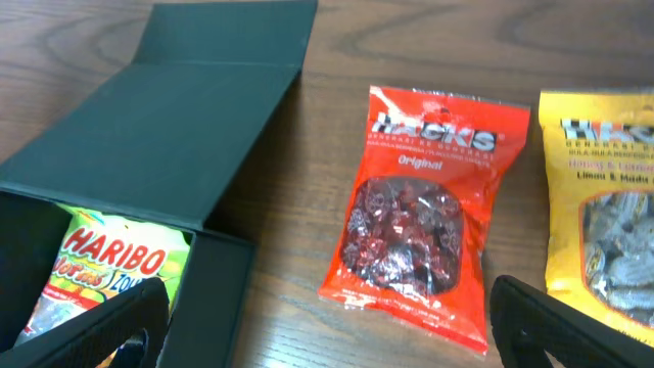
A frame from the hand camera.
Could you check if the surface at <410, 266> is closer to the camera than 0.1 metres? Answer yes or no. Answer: No.
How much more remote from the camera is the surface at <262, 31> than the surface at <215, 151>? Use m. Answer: 0.093
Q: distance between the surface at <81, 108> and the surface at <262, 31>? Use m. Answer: 0.186
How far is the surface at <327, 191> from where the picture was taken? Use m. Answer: 0.270
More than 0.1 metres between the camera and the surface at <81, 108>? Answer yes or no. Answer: Yes.
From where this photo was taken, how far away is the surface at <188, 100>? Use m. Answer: 0.293
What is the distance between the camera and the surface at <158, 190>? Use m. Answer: 0.221
